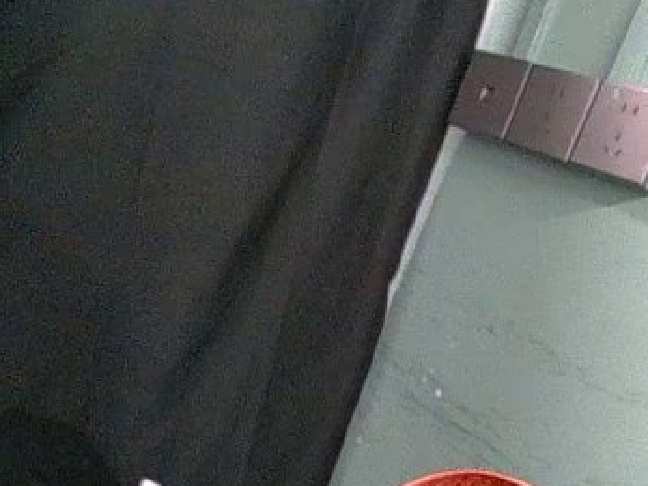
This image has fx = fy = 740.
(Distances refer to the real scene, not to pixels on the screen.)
Measure the spot at 434,273 to the spot at 189,83, straight line. No need to be exact. Around 351 millimetres.
Distance of the spot at 290,483 from the lens? No need to be exact. It's roughly 936 millimetres from the lens.
Say the depth of the spot at 189,83. No need to be exact. Approximately 807 millimetres.
How far into the scene is the spot at 591,466, counting from the camera? No need to be exact. About 695 millimetres from the camera.
Guess how far the spot at 434,273 is from the lens. No need to be exact. The depth is 896 millimetres.
Based on this photo, what's the distance between the spot at 290,483 and the spot at 402,460? No need to be exact. Around 157 millimetres, point to point.
Tell me if the spot at 402,423 is nearer to the camera than 2000 millimetres. Reply YES or NO. YES.
